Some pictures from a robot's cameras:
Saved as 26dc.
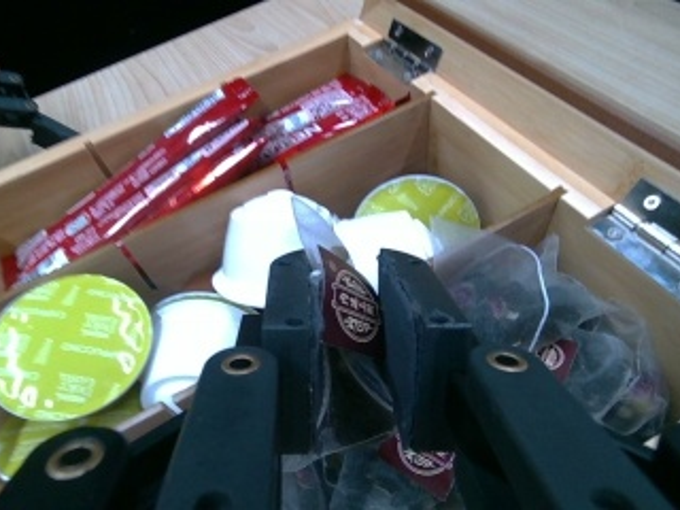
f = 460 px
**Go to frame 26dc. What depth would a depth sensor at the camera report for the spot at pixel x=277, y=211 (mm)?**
About 164 millimetres.

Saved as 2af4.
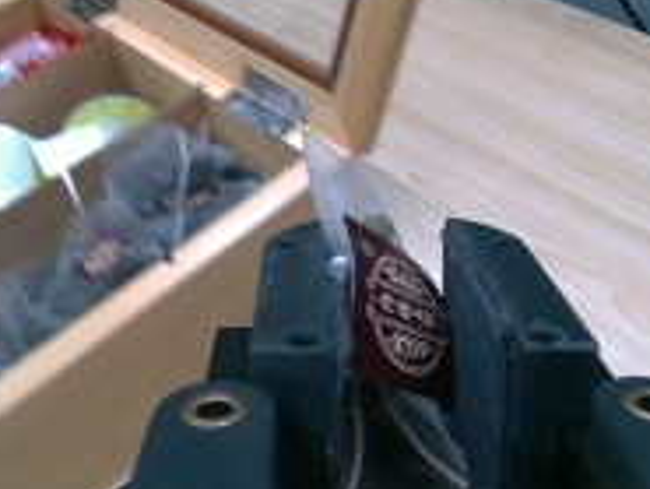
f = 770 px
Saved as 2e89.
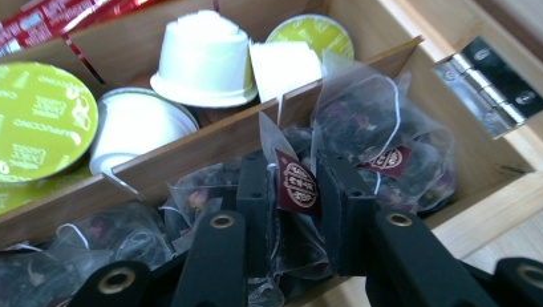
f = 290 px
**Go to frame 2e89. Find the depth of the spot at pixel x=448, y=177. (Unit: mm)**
About 129 millimetres.

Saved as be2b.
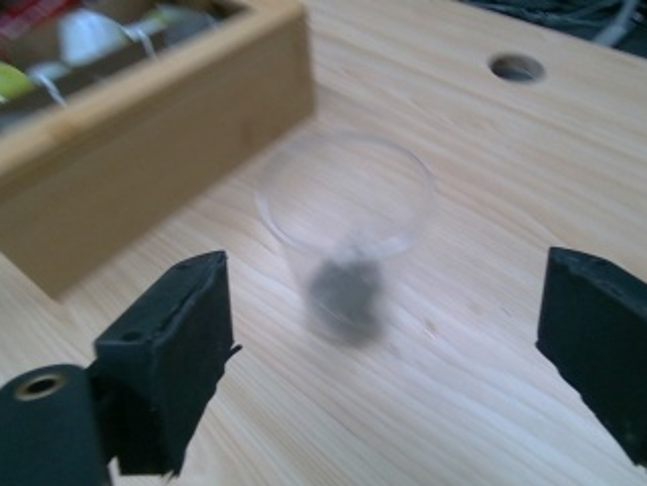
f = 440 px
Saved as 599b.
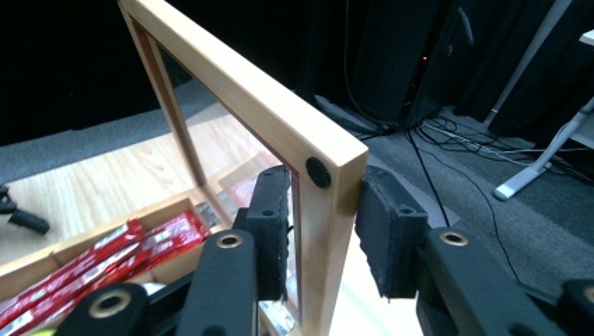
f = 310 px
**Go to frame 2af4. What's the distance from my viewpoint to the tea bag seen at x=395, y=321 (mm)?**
About 92 millimetres.

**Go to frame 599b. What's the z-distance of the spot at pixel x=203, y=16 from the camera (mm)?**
About 1269 millimetres.

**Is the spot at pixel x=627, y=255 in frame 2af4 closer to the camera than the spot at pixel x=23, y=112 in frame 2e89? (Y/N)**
N.

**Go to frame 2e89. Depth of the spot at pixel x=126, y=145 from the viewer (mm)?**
About 120 millimetres.

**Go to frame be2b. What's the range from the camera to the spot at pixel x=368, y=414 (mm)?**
About 213 millimetres.

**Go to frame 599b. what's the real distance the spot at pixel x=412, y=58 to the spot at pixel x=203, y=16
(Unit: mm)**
About 949 millimetres.

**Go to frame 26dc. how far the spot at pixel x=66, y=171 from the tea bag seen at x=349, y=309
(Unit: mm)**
About 179 millimetres.

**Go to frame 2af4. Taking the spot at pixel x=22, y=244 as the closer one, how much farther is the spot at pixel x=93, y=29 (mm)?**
About 74 millimetres.

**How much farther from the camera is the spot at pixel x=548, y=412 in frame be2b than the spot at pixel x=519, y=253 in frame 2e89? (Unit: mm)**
41 millimetres.

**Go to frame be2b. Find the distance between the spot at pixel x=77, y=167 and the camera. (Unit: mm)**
About 234 millimetres.

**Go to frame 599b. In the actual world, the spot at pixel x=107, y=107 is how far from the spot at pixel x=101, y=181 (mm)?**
About 1127 millimetres.

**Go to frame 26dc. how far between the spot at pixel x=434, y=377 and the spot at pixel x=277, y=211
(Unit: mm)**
About 102 millimetres.

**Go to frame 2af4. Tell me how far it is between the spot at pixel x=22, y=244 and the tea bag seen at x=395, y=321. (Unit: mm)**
About 240 millimetres.

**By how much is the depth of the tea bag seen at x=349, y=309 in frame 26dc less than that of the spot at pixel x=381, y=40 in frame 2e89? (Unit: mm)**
52 millimetres.

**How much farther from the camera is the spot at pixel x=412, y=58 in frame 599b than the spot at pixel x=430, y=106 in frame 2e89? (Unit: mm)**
1284 millimetres.

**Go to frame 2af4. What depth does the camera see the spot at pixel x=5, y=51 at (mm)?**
About 393 millimetres.

